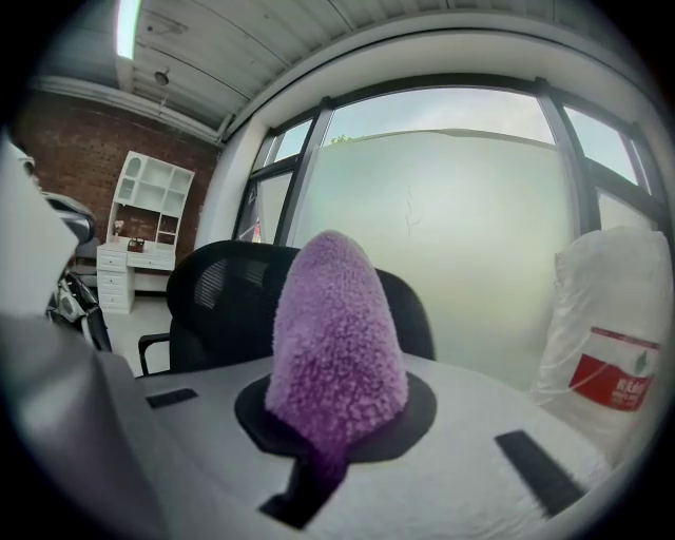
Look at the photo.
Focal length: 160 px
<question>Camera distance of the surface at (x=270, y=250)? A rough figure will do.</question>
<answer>around 0.2 meters</answer>
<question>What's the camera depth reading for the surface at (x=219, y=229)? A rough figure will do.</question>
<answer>around 1.5 meters</answer>
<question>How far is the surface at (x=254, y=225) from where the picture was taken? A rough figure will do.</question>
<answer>around 1.8 meters</answer>
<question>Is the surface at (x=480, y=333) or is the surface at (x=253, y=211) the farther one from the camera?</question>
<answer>the surface at (x=253, y=211)</answer>
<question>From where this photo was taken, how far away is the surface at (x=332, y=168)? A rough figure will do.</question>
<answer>around 1.1 meters</answer>
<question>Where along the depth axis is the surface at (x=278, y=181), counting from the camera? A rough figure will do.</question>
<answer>around 1.5 meters</answer>
